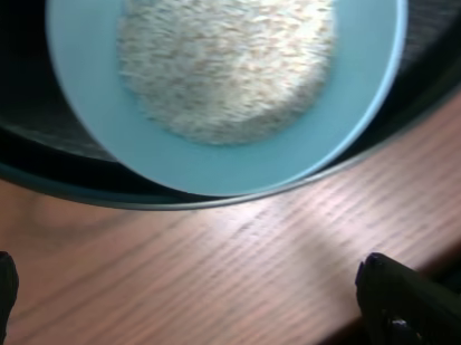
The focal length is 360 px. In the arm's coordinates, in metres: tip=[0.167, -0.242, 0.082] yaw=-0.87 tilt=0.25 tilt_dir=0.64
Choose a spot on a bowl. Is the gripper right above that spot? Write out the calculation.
Bowl: pixel (218, 171)
Going straight down, the gripper lands at: (185, 185)
Error right in the image ~ 0.013 m
Error up in the image ~ 0.011 m
Image right, in the arm's axes = (cos(yaw), sin(yaw)) = (cos(-0.87), sin(-0.87)) = (0.645, -0.764)
Image up, in the arm's axes = (-sin(yaw), cos(yaw)) = (0.764, 0.645)
Move = error right * image right + error up * image up = 0.013 * (0.645, -0.764) + 0.011 * (0.764, 0.645) = (0.017, -0.003) m
Goal = tip + move = (0.167, -0.242) + (0.017, -0.003) = (0.184, -0.245) m
Length of the move = sqrt(0.017**2 + (-0.003)**2) = 0.017 m
Lined up (within 0.02 m)? 0.017 < 0.02, so yes
